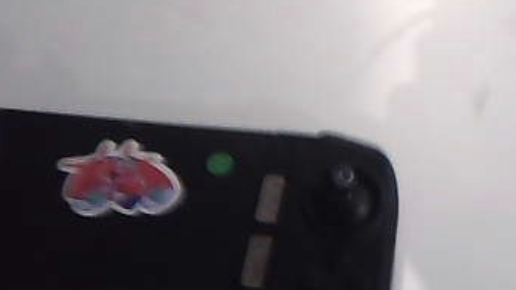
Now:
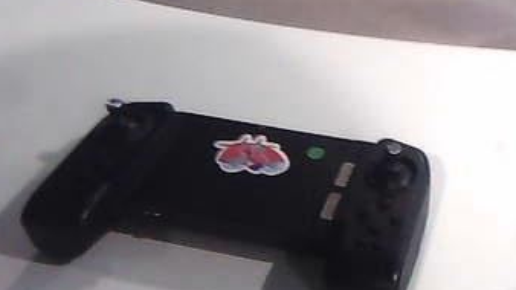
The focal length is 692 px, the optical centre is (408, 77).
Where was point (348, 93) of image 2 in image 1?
[255, 29]
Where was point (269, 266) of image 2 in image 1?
out of view
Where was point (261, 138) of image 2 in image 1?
[130, 144]
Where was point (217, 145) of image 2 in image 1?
[63, 167]
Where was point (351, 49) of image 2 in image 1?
out of view
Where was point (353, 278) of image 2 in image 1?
out of view
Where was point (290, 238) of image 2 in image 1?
out of view
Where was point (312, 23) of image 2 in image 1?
out of view
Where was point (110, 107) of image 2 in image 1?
out of view
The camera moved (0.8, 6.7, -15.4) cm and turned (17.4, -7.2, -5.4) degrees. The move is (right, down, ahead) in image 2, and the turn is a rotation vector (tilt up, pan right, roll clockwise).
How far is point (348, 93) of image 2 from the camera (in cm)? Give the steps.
Match in image 1: (255, 29)
Lens distortion: small
Corrected for the turn = (255, 29) rotated by (-17.4, 7.2, 5.4) degrees = (337, 231)
Parallax in y = 231 − 93 = 138 px
Pixels from centre = 231 − 77 = 154 px
Depth = (focal length × move down − pixels from centre × move ahead) / parallax = (692 × 6.7 − 154 × (-15.4)) / 138 = (4636.4 − (-2371.6)) / 138 = 7008 / 138 = 50.8 cm
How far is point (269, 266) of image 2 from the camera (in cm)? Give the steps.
Match in image 1: out of view, so can't triangulate
Depth ≈ 39.3 cm
